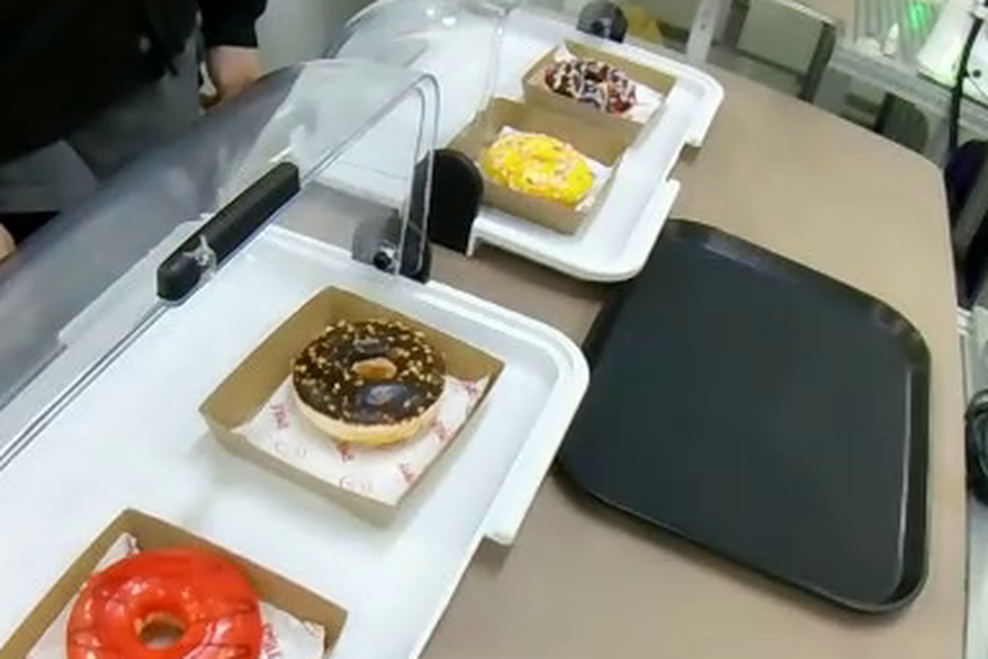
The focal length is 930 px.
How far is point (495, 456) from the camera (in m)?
0.55
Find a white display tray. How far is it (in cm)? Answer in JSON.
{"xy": [127, 446], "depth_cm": 53.3}
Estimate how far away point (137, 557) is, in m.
0.44
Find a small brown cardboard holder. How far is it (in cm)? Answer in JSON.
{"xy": [245, 389], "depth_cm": 54.7}
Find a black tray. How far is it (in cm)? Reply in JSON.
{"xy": [755, 410], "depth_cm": 62.2}
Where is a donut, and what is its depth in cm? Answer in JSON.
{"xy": [183, 590], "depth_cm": 43.2}
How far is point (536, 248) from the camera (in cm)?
67.7
